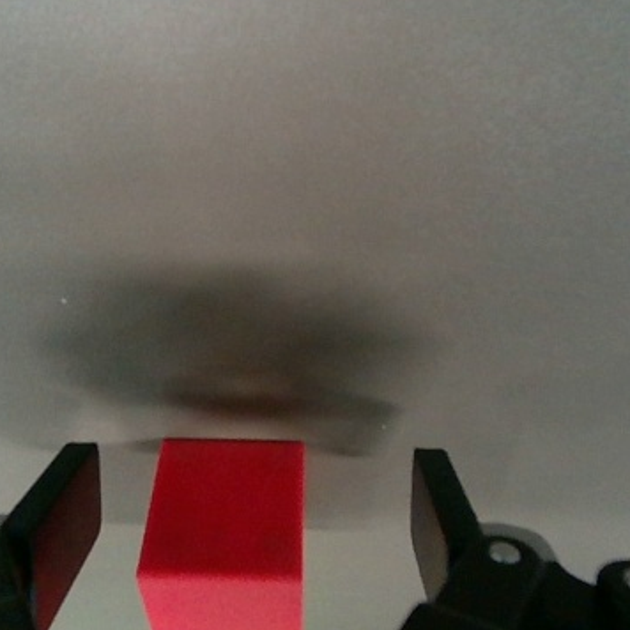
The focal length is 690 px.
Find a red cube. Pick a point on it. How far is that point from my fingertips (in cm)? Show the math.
Where the fingertips would meet: at (254, 502), depth ≈ 16.4 cm
Red cube: at (223, 540), depth ≈ 14.0 cm
Forward = object depth - fingertip depth = 14.0 - 16.4 = -2.4 cm
Right of the fingertips ≈ -0.5 cm
Down from the fingertips ≈ -0.1 cm
Distance = sqrt(forward^2 + right^2 + down^2) = sqrt((-2.4)^2 + (-0.5)^2 + (-0.1)^2) = 2.5 cm
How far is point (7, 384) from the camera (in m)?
0.15
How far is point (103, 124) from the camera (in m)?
0.11
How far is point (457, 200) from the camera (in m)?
0.12
